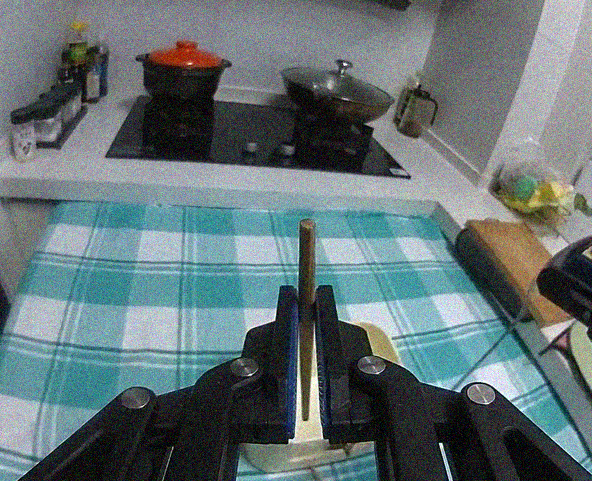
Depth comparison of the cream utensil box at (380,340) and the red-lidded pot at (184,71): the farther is the red-lidded pot.
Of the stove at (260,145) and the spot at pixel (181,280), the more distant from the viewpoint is the stove at (260,145).
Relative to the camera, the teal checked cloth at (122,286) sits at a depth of 49.5 cm.
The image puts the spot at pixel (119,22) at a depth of 84.1 cm.
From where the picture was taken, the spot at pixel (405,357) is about 50.4 cm away.
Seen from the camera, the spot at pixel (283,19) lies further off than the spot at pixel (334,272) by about 34.2 cm.
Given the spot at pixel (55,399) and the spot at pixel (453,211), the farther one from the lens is the spot at pixel (453,211).
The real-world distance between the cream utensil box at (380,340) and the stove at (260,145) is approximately 60.4 cm.
